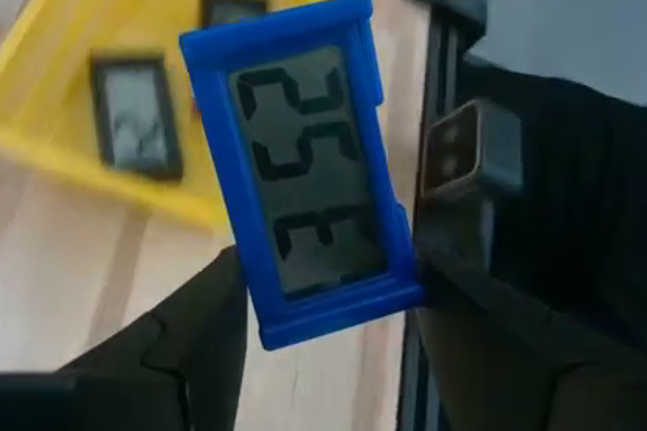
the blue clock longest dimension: 6 cm
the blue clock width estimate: 3 cm
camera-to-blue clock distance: 9 cm
